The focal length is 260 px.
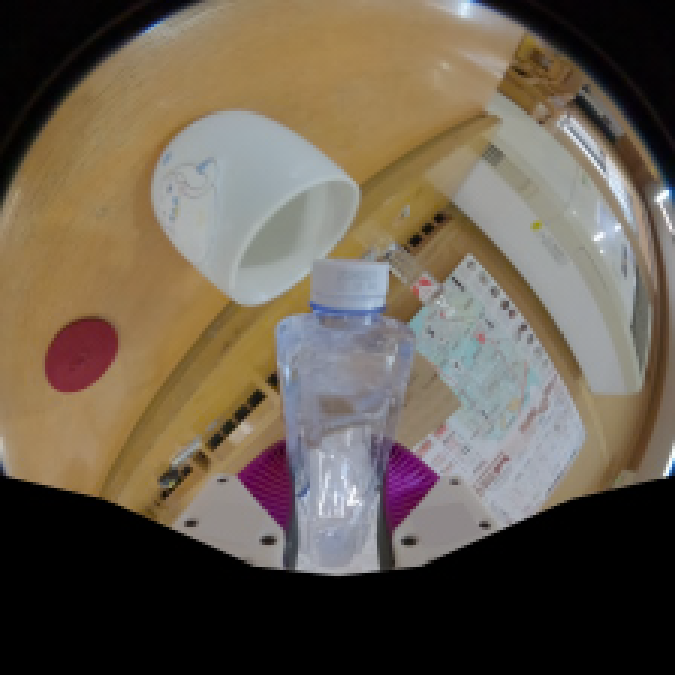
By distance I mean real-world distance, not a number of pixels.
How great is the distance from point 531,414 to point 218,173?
116.1 centimetres

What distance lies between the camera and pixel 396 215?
42.4cm

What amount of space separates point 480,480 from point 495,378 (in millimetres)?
404

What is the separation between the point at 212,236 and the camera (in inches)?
3.38

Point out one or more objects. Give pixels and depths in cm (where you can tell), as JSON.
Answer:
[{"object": "dark red round coaster", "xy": [82, 354]}, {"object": "white cup", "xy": [257, 200], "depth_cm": 7.8}, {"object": "white cap", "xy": [351, 287]}, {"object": "wooden tabletop", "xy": [122, 242]}, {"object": "clear plastic water bottle", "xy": [342, 408]}]

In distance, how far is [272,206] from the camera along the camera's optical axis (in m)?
0.078

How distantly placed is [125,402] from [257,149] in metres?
0.326

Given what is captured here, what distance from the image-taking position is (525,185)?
48.8 centimetres

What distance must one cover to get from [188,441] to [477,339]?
35.72 inches

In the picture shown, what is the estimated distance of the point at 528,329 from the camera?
818mm

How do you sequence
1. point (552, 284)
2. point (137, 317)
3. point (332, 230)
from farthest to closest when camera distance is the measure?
point (552, 284)
point (137, 317)
point (332, 230)

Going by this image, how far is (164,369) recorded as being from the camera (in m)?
0.285

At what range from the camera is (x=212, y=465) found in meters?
0.762

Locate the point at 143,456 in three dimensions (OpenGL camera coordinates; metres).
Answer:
(-0.314, -0.193, -0.299)

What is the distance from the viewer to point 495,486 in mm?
784

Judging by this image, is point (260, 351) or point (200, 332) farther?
point (260, 351)

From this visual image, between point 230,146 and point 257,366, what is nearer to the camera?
point 230,146

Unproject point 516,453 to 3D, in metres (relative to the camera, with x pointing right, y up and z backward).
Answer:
(0.720, -0.471, -0.795)
